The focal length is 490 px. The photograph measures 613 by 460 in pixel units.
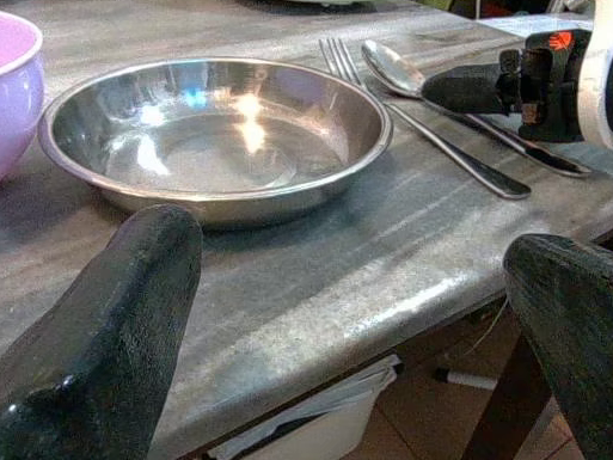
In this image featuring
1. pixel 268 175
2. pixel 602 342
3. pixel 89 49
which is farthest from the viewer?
pixel 89 49

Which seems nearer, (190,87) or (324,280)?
(324,280)

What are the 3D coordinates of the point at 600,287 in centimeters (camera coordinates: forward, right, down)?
(7.1, 4.4, 0.9)

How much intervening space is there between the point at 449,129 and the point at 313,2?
1.114 ft

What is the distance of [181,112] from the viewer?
261 millimetres

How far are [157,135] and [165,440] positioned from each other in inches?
6.25

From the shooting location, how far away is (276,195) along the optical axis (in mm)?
178

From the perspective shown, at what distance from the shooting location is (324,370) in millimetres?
160

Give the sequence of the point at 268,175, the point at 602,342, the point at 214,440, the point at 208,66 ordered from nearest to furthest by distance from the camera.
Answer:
the point at 602,342
the point at 214,440
the point at 268,175
the point at 208,66

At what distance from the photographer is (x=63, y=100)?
0.725ft

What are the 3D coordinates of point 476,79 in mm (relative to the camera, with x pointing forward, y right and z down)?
(275, 99, -88)

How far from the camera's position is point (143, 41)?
0.403 metres

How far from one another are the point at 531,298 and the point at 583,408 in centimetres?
2.2

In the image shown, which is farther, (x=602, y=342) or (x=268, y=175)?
(x=268, y=175)

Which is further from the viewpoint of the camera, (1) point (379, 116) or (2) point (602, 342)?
(1) point (379, 116)

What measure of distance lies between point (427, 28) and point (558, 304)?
484 mm

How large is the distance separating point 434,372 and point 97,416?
1007 millimetres

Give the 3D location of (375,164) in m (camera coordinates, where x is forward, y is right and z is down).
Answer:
(0.252, 0.036, -0.035)

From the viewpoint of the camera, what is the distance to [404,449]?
0.868 meters

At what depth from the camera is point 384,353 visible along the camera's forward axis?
0.174 metres

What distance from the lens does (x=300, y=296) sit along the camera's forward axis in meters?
0.176

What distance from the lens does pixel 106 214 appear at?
20.5cm

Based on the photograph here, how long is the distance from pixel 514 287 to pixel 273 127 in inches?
7.50
